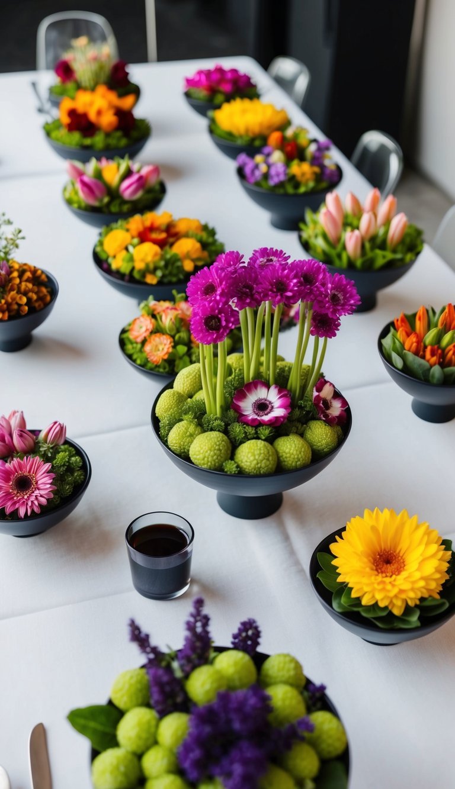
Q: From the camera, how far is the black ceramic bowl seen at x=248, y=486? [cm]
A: 117.4cm
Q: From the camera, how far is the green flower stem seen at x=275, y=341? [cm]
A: 118.7cm
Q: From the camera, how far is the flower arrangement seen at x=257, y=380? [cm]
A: 120.8cm
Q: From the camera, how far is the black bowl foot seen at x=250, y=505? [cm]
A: 126.8cm
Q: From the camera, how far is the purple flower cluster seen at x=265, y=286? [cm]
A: 109.2cm
